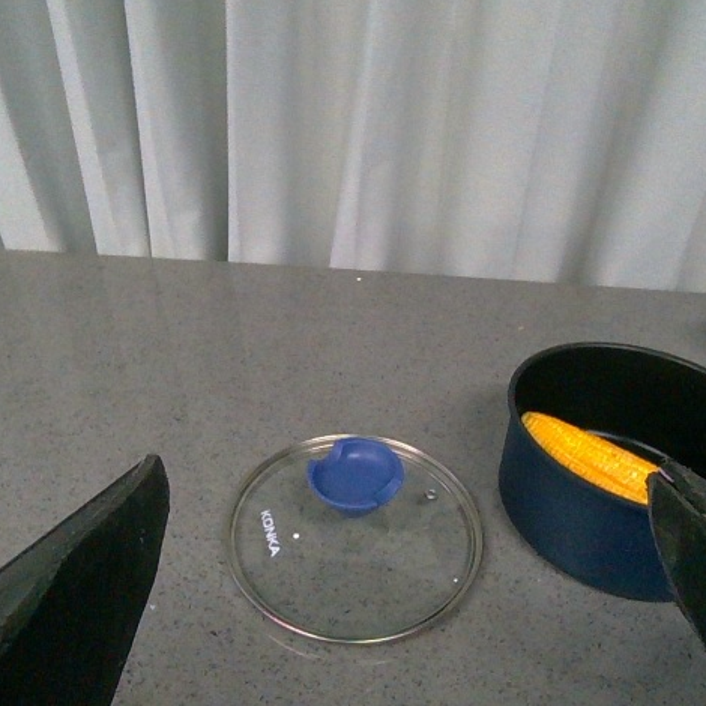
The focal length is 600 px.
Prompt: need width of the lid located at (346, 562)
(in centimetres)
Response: roughly 16.5 centimeters

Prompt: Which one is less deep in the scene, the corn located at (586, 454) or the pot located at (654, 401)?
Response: the corn

